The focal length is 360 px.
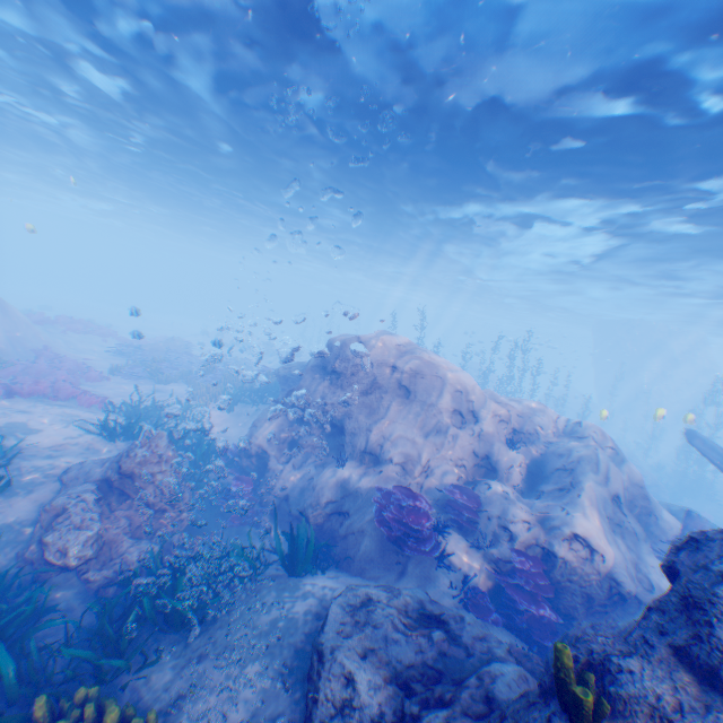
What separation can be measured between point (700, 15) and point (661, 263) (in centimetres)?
1735

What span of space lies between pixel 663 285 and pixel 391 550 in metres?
27.4

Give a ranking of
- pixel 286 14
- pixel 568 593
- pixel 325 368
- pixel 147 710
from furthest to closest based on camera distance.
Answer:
1. pixel 325 368
2. pixel 286 14
3. pixel 568 593
4. pixel 147 710

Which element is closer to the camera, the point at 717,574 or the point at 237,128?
the point at 717,574

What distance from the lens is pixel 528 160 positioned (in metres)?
13.0

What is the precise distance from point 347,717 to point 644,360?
46.9 m

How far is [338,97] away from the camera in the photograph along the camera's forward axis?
11.7m

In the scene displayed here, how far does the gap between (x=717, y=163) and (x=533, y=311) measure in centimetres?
4096

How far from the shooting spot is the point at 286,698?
478cm

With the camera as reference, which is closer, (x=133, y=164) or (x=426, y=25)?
(x=426, y=25)

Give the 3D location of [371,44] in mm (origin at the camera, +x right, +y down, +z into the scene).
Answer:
(244, -8060, 9195)

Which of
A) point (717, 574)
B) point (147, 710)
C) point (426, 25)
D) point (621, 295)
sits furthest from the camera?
point (621, 295)

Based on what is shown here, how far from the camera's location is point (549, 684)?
3.73 m

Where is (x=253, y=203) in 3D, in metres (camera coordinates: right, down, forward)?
(-7.85, -11.46, 26.30)

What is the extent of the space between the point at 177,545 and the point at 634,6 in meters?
14.5

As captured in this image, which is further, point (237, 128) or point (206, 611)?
point (237, 128)

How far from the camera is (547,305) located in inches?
1683

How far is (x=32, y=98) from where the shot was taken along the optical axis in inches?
656

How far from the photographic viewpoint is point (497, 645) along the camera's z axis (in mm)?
5234

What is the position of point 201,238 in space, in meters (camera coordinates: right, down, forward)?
(-21.74, -16.67, 49.16)

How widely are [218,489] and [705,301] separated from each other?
112ft

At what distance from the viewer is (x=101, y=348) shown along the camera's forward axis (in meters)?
26.0

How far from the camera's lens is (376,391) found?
1157 centimetres
